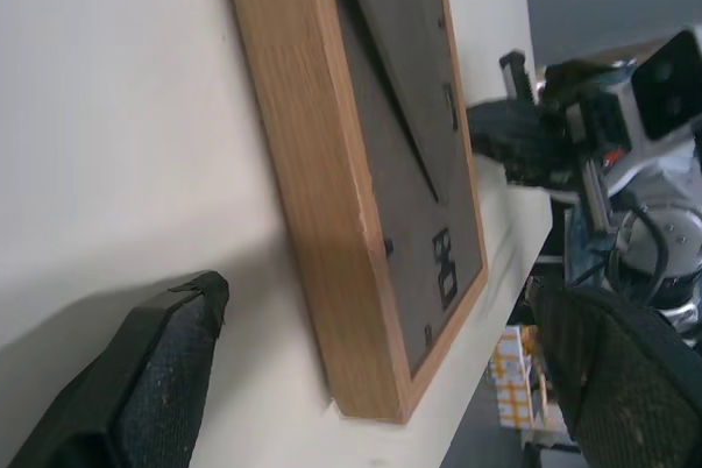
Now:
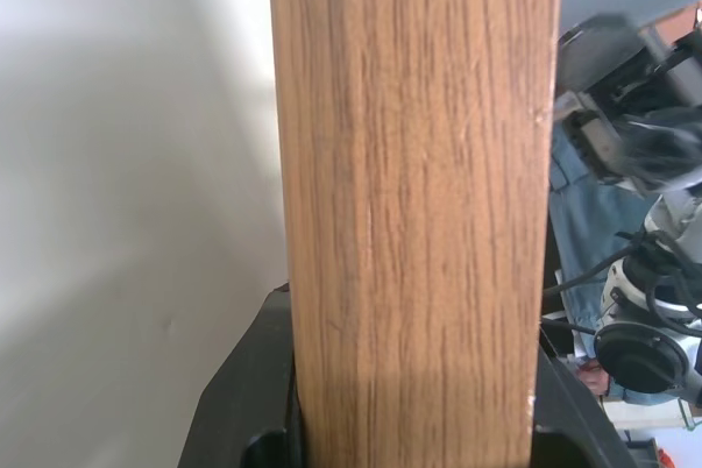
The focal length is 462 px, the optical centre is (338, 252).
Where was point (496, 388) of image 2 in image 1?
moved
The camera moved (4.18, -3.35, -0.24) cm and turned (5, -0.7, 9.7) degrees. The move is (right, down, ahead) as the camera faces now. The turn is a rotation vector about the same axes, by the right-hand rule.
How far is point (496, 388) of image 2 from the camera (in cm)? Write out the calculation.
Same point in image 1: it moved, so can't triangulate
Depth by eye ≈ 5.5 cm
